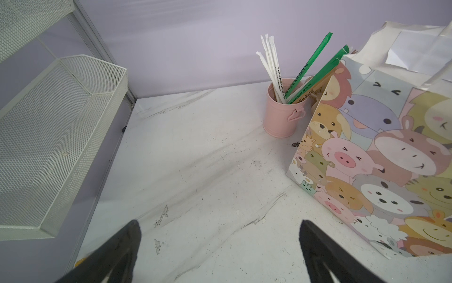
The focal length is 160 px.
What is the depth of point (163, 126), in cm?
51.8
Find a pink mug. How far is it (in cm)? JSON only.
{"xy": [283, 115], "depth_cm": 37.8}
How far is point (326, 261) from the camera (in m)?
0.073
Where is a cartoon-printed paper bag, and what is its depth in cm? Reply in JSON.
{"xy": [371, 162], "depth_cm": 19.4}
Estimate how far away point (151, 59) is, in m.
0.544
